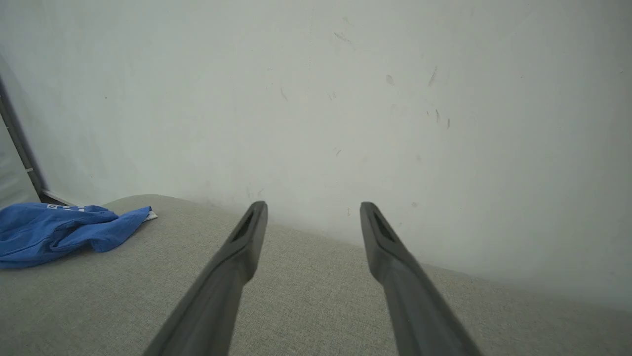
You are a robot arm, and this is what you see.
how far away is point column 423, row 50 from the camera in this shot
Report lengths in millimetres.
about 347 mm
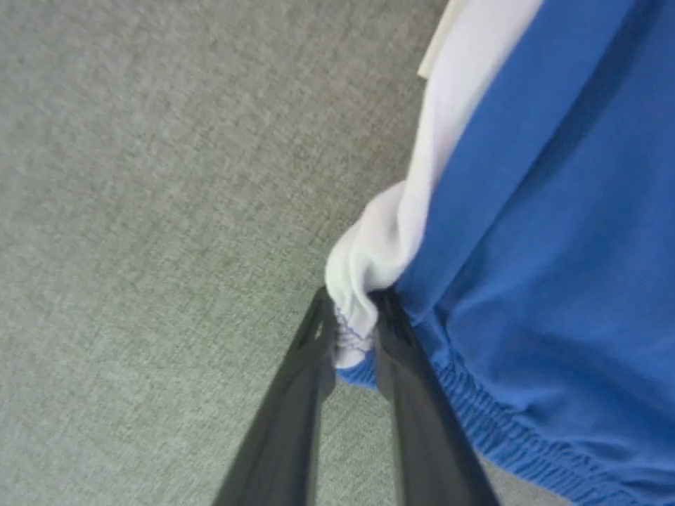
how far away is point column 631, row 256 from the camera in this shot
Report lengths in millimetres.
about 84 mm
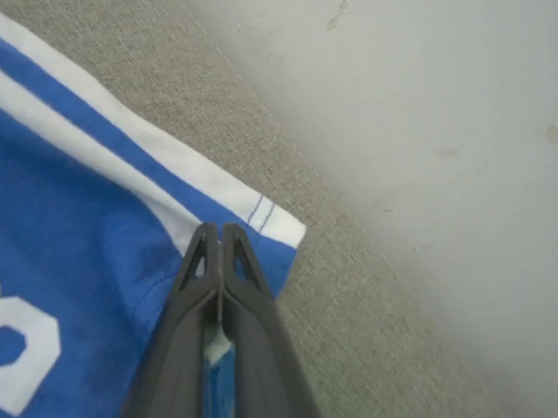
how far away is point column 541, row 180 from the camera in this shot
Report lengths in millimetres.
about 205 mm
